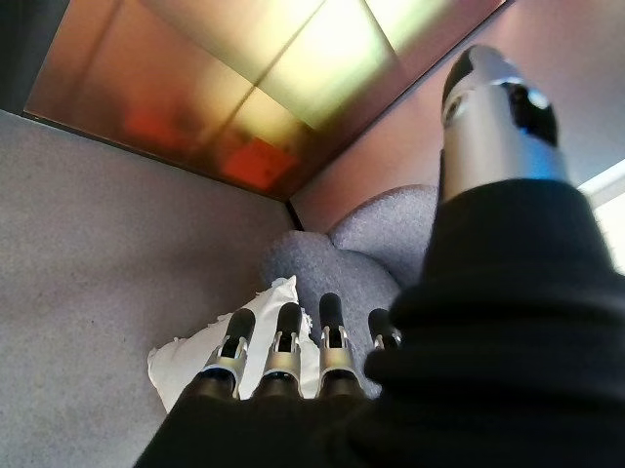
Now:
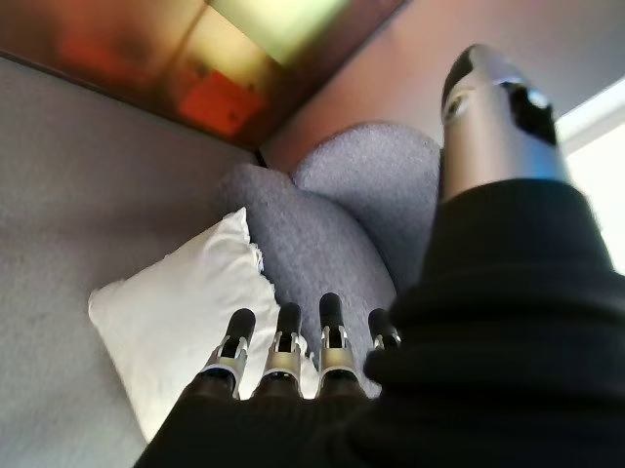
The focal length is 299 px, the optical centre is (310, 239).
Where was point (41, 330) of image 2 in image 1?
[107, 391]
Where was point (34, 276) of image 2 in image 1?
[103, 337]
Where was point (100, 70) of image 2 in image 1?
[158, 142]
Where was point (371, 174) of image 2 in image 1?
[404, 231]
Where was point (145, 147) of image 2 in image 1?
[193, 208]
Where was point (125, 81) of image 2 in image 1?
[179, 149]
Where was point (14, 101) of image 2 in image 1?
[88, 175]
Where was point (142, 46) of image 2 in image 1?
[196, 121]
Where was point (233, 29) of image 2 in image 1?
[275, 104]
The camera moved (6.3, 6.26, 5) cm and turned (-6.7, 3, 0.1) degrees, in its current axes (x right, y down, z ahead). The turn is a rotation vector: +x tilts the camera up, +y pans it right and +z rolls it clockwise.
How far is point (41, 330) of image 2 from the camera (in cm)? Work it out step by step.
Same point in image 1: (107, 391)
Lens distortion: small
Without the rotation = (107, 391) rotated by (6.7, -3, -0.1) degrees = (95, 354)
Shift in x = 95 − 41 = 54 px
Pixels from centre = 95 − 310 = -215 px
Depth = (focal length × move right − pixels from centre × move ahead) / shift = (299 × 6.3 − (-215) × 5) / 54 = (1883.7 − (-1075)) / 54 = 2958.7 / 54 = 54.8 cm
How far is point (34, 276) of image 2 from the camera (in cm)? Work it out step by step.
Same point in image 1: (103, 337)
Lens distortion: small
Without the rotation = (103, 337) rotated by (6.7, -3, -0.1) degrees = (86, 303)
Shift in x = 86 − 34 = 52 px
Pixels from centre = 86 − 310 = -224 px
Depth = (focal length × move right − pixels from centre × move ahead) / shift = (299 × 6.3 − (-224) × 5) / 52 = (1883.7 − (-1120)) / 52 = 3003.7 / 52 = 57.8 cm
